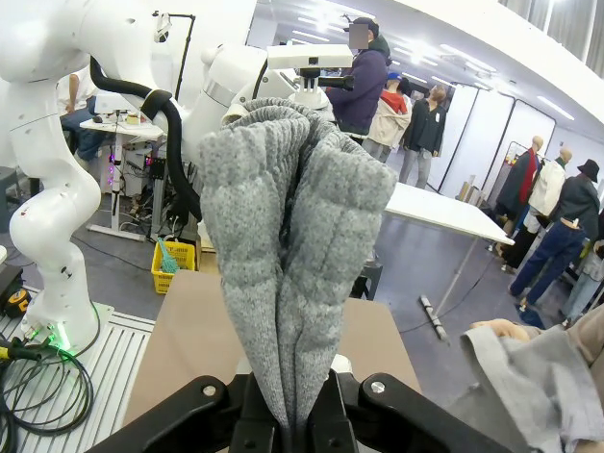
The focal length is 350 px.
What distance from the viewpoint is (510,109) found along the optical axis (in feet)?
14.922

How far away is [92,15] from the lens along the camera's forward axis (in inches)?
14.46

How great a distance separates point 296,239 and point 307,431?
0.052 metres

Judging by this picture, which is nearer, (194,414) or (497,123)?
(194,414)

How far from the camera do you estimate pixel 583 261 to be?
279.2cm

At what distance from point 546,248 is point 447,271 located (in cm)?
105.5

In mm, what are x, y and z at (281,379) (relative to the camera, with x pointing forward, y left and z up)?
(85, 5, -40)

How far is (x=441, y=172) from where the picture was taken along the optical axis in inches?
233.72

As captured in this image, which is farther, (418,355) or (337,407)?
(418,355)

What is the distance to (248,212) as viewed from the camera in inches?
2.89

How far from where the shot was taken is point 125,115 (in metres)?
2.092

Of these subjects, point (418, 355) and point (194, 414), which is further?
point (418, 355)

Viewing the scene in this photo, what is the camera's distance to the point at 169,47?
215.5cm

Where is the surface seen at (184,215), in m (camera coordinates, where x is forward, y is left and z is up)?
(2.359, 0.825, 0.077)

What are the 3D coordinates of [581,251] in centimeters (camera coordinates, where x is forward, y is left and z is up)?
(265.2, -275.2, -22.0)

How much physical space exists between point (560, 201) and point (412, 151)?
6.729ft

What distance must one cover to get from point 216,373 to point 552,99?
6092 mm

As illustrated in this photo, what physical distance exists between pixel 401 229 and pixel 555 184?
189.4cm

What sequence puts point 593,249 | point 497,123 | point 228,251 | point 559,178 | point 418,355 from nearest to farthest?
point 228,251 < point 418,355 < point 593,249 < point 559,178 < point 497,123

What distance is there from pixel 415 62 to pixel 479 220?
490.8 centimetres

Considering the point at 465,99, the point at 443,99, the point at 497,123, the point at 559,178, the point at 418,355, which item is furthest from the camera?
the point at 465,99

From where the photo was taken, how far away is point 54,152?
1.751ft

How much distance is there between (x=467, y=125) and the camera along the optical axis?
5.417 metres
